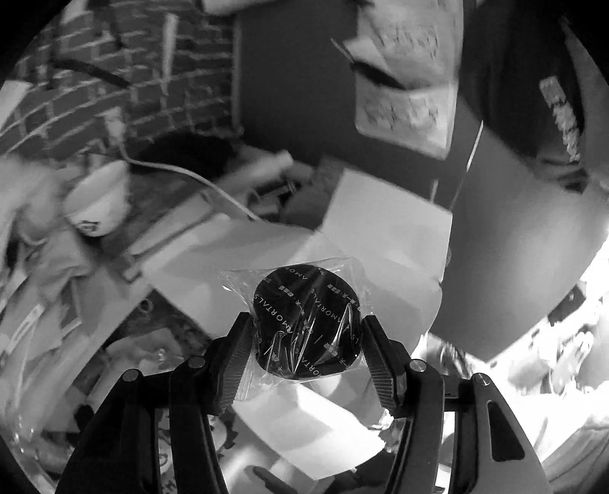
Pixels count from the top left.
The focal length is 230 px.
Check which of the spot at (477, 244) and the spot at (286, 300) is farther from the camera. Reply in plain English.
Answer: That's the spot at (477, 244).
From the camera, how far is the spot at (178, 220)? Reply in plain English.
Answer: Somewhere near 26.7 centimetres.
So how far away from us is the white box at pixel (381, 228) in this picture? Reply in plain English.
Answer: Somewhere near 22.4 centimetres.
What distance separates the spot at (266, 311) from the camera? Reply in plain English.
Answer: Somewhere near 11.0 centimetres.
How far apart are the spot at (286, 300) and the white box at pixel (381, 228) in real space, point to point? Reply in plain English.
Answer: It comes to 15.0 centimetres.
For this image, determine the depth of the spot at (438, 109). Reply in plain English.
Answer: The spot at (438, 109) sits about 27.9 centimetres away.
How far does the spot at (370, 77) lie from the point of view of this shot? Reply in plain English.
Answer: Roughly 29.5 centimetres from the viewpoint.
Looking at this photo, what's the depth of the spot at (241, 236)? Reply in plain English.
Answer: Around 25.8 centimetres.
